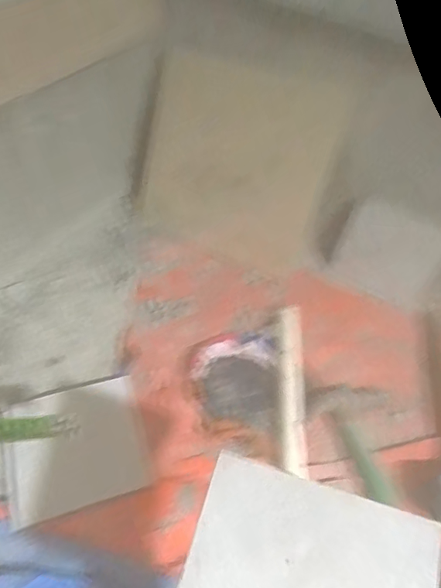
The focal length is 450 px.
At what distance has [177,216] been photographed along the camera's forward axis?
769mm

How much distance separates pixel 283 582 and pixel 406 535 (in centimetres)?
8.1

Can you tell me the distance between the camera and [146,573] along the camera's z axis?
1.522 feet

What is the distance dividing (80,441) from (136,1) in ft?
1.865

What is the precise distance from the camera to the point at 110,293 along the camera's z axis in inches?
28.09

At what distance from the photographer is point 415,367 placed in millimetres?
663

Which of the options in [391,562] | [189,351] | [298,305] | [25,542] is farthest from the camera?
[298,305]

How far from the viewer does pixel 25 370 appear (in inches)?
24.38

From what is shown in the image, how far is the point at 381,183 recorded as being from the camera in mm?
661

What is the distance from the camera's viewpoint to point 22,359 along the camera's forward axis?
0.629 m

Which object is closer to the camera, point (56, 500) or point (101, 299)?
point (56, 500)

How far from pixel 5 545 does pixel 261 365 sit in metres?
0.360

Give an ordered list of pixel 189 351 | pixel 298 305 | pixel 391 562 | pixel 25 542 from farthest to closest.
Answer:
pixel 298 305
pixel 189 351
pixel 25 542
pixel 391 562

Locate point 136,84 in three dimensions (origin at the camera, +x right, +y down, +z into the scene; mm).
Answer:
(-131, -327, 707)

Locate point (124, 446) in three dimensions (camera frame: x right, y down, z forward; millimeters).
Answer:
(-117, 185, 550)

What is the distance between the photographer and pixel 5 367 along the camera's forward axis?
2.028ft

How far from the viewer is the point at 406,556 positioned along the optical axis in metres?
0.272

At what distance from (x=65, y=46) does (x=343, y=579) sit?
0.594 meters

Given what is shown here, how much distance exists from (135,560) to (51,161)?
0.537m

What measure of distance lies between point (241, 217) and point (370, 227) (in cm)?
20.1

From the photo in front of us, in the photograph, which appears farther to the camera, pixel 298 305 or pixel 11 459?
pixel 298 305

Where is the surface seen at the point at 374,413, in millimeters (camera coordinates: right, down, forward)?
(211, 164, 619)

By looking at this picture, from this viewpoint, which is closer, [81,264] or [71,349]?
[71,349]
